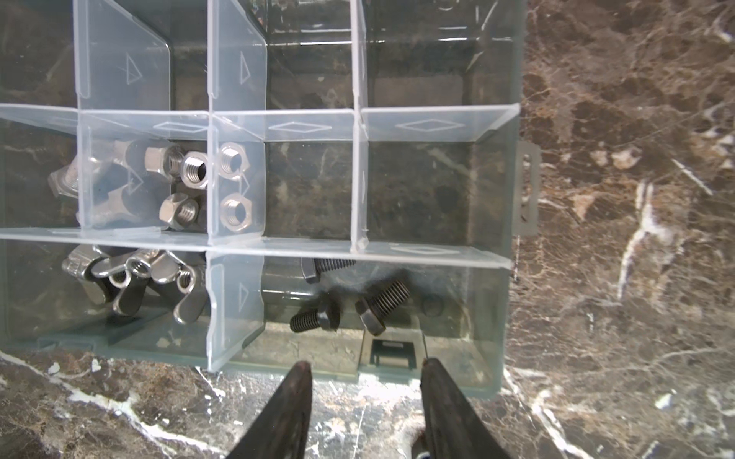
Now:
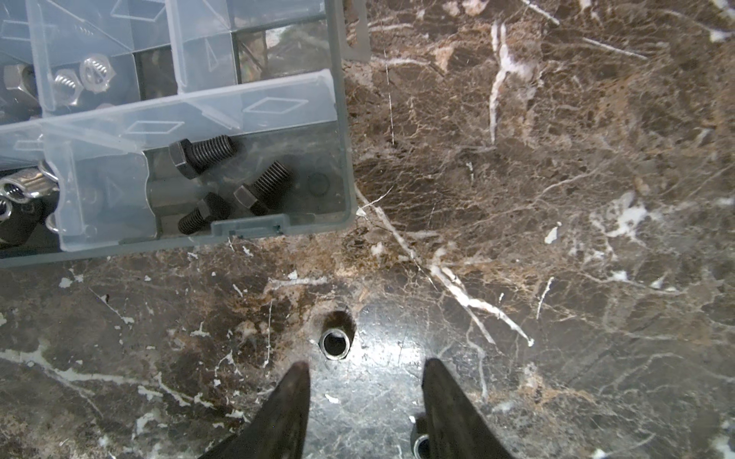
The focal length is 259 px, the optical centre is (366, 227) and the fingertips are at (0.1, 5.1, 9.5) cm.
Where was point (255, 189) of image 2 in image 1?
[376, 309]
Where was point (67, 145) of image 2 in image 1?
[222, 267]
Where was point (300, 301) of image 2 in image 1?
[394, 411]
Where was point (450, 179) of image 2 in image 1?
[568, 325]
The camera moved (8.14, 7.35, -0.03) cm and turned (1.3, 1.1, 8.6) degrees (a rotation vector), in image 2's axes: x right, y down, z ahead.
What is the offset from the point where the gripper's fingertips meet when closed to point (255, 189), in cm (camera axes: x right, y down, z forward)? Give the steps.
Same point in image 1: (376, 309)
Lens distortion: small
Without the rotation = (376, 309) rotated by (-1.3, -1.1, -8.6) degrees = (384, 313)
Parallax in x = 384 - 255 = 129 px
Pixels from centre = 384 - 366 = 18 px
Depth = (focal length * move right - pixels from centre * move ahead) / parallax = (259 * 8.14 - 18 * (-0.03)) / 129 = (2108.26 - (-0.54)) / 129 = 2108.8 / 129 = 16.3 cm
Right of the camera = (x - centre x) * depth / focal length = (255 - 366) * 16.3 / 259 = -7.0 cm
Down from the camera = (y - centre y) * depth / focal length = (189 - 227) * 16.3 / 259 = -2.4 cm
From the fingertips = (right, down, depth) - fingertips = (-7.0, -2.4, 16.3) - (0.1, 5.1, 9.5) = (-7.1, -7.5, 6.8) cm
Is that point where the fingertips would close? no
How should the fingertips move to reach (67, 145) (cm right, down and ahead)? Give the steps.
Same point in image 1: (222, 267)
Lens distortion: small
Without the rotation = (222, 267) rotated by (-1.3, -1.1, -8.6) degrees = (223, 295)
Parallax in x = 223 - 67 = 156 px
Pixels from centre = 223 - 366 = -143 px
Depth = (focal length * move right - pixels from centre * move ahead) / parallax = (259 * 8.14 - (-143) * (-0.03)) / 156 = (2108.26 - 4.29) / 156 = 2103.97 / 156 = 13.5 cm
Right of the camera: about -15.7 cm
Down from the camera: about -4.0 cm
From the fingertips = (right, down, depth) - fingertips = (-15.7, -4.0, 13.5) - (0.1, 5.1, 9.5) = (-15.8, -9.1, 4.0) cm
Is that point where the fingertips would close? no
